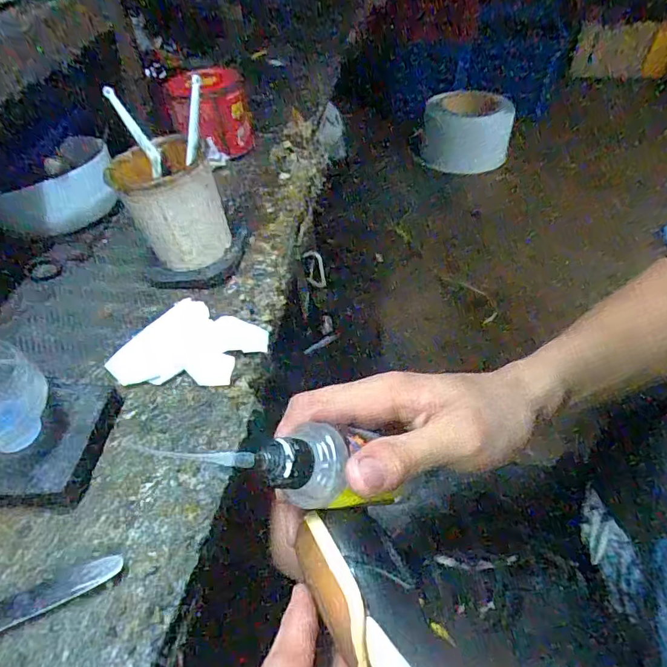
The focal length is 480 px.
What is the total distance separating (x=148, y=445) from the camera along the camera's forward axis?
0.37 meters

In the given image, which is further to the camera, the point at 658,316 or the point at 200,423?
the point at 200,423

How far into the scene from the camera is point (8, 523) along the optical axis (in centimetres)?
33.6

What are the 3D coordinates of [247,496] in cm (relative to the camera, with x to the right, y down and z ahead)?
(-6.2, 11.8, 34.7)

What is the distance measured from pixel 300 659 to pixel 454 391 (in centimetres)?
13.7

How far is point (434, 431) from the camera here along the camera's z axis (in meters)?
0.23

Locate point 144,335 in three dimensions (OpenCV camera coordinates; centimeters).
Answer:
(-17.2, 0.1, 43.5)

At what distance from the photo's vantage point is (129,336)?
444mm

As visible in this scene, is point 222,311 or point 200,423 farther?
point 222,311

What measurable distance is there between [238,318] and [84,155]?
0.28 m

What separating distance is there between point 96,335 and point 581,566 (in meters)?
0.45

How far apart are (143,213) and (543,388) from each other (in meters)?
0.36

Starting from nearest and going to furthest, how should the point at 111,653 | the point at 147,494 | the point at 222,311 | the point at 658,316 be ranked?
1. the point at 111,653
2. the point at 658,316
3. the point at 147,494
4. the point at 222,311

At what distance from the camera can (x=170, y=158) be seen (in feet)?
1.62

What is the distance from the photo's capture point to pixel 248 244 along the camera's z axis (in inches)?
20.10

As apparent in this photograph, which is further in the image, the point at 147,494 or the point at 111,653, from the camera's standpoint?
the point at 147,494

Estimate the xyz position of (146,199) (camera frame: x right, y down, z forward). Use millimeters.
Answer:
(-163, -117, 417)

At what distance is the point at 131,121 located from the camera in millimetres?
458

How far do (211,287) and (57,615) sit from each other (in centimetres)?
28.8

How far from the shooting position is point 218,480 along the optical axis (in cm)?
35.0

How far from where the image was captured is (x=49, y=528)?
0.33 meters

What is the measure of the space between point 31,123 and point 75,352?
10.03 inches

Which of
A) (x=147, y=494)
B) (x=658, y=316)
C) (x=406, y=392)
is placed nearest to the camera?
(x=406, y=392)
